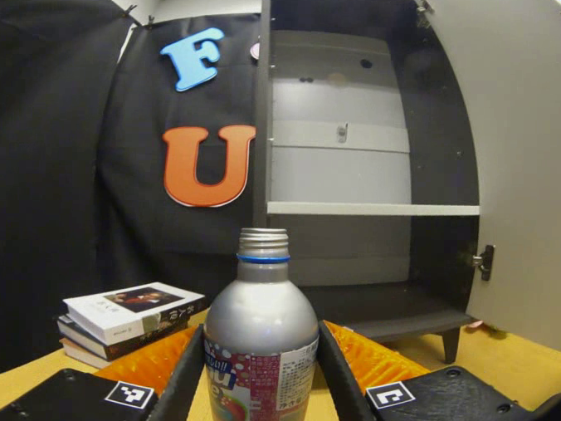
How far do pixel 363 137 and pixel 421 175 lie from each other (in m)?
0.166

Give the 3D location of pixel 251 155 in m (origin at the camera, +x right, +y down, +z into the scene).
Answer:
(-0.084, -0.179, 0.745)

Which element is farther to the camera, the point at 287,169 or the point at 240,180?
the point at 240,180

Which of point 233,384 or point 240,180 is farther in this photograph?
point 240,180

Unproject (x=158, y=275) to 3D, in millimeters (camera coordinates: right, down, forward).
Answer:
(-374, 227, 731)

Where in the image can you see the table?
[512,373]

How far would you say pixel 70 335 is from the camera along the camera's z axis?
1.001 ft

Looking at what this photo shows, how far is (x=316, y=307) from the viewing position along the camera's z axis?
1.421 feet

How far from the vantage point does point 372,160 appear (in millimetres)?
574

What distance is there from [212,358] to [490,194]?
0.412 meters

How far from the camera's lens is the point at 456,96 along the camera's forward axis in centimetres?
35.9

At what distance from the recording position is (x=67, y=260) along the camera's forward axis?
1.897ft

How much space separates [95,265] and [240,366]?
80.8 cm

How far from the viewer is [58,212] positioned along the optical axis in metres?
0.565

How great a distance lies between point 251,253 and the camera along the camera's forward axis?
4.71 inches

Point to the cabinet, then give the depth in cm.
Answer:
(354, 157), 57.3 cm

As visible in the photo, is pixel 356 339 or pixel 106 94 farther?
pixel 106 94

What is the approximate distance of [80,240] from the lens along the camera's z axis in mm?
626

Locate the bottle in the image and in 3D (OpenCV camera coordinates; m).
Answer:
(260, 356), at (-0.007, 0.068, 0.094)

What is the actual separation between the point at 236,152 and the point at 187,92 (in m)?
0.339
